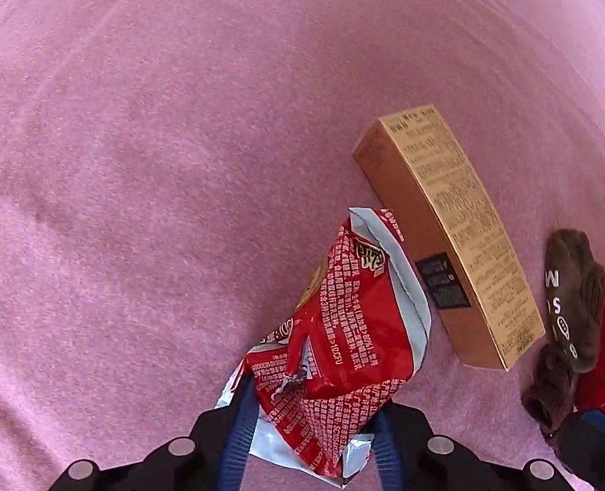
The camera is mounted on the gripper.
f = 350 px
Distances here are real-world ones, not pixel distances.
dist pixel (x=486, y=372) to pixel (x=437, y=115)?

0.157 meters

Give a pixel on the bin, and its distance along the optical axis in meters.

not in this picture

At which pixel can you see the crumpled red-and-silver foil snack wrapper, and how far away, in meters?

(x=343, y=337), 0.094 meters

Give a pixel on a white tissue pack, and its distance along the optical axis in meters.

not visible

In the actual world, the pink bedspread near (x=112, y=173) is how far from pixel (x=156, y=435)?

0.136 meters

